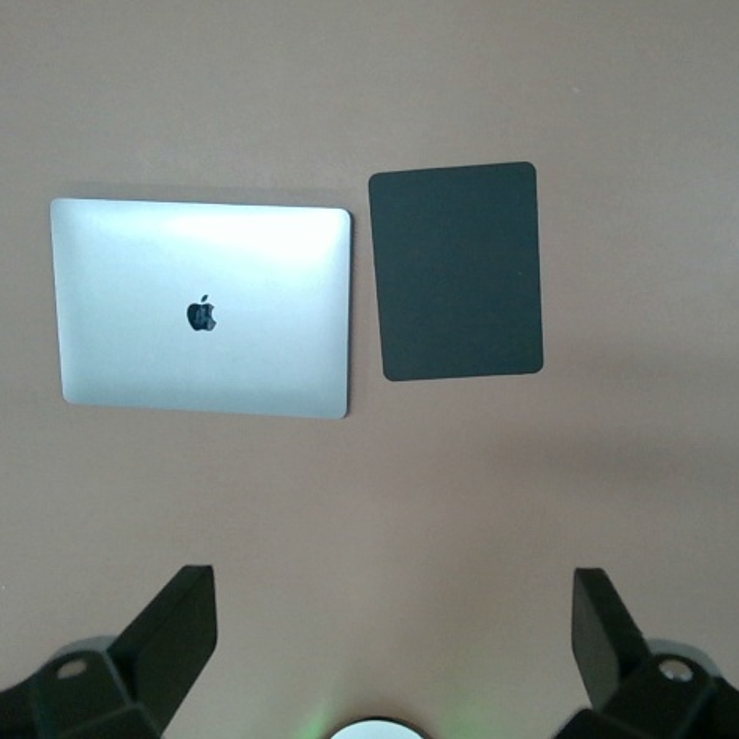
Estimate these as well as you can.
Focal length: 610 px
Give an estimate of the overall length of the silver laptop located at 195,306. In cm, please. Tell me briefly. A ruler laid along the silver laptop located at 195,306 would read about 30.5 cm.
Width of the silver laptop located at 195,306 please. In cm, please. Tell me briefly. The real-world width of the silver laptop located at 195,306 is close to 20.9 cm.
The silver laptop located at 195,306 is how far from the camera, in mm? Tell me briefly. Along the camera's viewing axis, the silver laptop located at 195,306 is 619 mm out.
